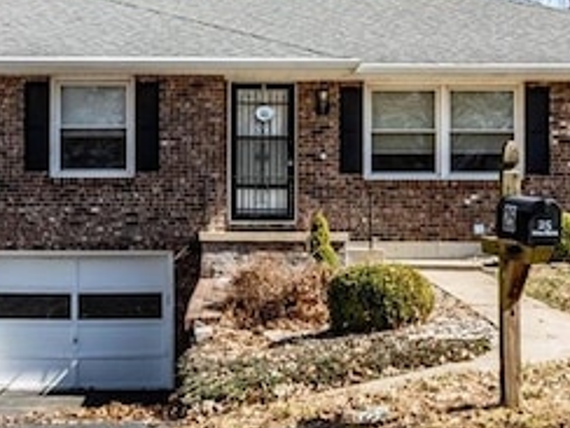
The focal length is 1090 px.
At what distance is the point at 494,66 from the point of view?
17099 mm

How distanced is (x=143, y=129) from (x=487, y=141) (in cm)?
570

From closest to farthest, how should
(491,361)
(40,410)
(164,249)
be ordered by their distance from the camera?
1. (491,361)
2. (40,410)
3. (164,249)

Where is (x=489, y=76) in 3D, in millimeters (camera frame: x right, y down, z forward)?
(3237, -2193, 17352)

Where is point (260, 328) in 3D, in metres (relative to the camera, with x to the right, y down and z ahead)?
(-0.29, 1.30, 12.42)

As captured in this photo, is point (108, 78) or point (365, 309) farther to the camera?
point (108, 78)

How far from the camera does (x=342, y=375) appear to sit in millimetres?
10005

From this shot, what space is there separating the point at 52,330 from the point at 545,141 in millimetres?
8336

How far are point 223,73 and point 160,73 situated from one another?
92 centimetres

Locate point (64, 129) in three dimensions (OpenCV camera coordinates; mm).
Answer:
(-3269, -1245, 15895)

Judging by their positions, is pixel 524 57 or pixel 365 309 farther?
pixel 524 57

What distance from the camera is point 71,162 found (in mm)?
15899

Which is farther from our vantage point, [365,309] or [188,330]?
[188,330]

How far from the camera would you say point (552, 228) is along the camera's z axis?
7.41m

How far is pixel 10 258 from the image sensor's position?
1588 centimetres

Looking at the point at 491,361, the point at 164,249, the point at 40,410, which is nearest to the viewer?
the point at 491,361

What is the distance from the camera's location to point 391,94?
58.3 feet

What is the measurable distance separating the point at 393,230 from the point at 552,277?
3.55m

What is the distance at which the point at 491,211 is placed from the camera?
17495 millimetres

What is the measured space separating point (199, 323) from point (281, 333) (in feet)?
3.48

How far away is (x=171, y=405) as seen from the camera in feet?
35.3

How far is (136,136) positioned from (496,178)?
592cm

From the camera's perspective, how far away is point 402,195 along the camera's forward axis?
17.6 metres
